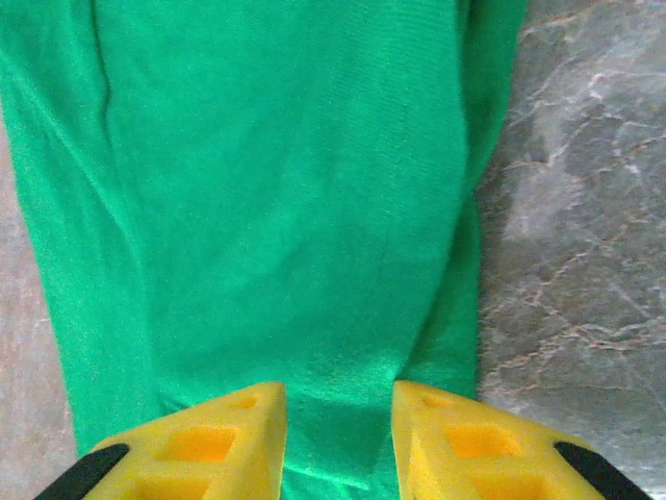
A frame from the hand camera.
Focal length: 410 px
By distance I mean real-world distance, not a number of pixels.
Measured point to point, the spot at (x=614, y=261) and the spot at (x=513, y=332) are 3cm apart.
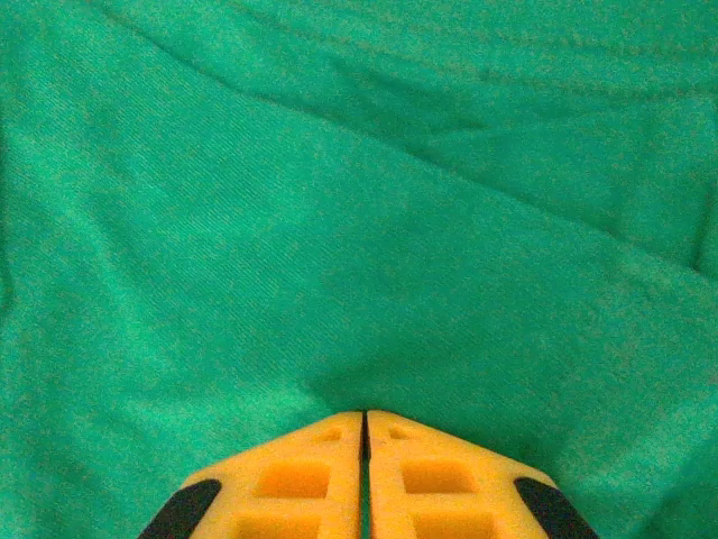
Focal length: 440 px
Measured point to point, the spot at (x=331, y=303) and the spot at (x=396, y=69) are 5cm apart.
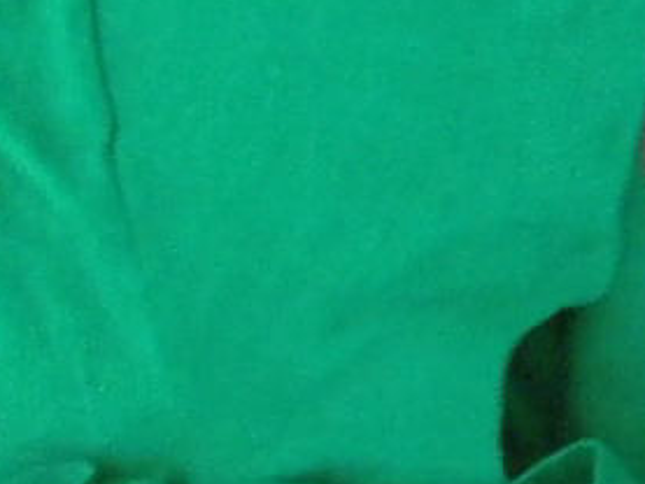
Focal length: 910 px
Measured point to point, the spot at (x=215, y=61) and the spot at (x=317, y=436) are 10cm apart.
